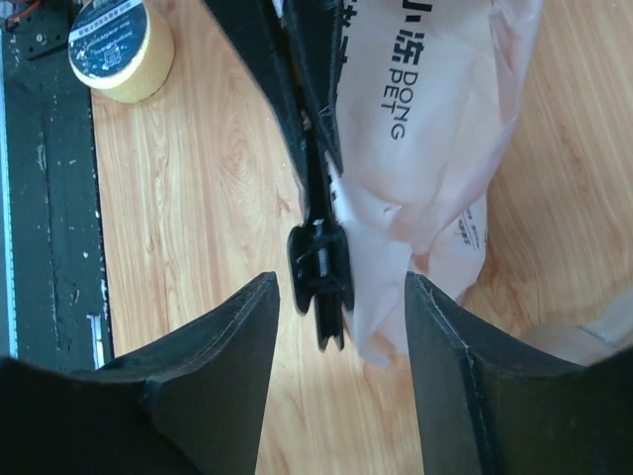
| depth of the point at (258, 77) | 149 millimeters |
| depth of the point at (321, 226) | 168 millimeters |
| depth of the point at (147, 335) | 419 millimeters |
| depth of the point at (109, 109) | 471 millimeters |
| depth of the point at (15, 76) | 520 millimeters |
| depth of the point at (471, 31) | 178 millimeters |
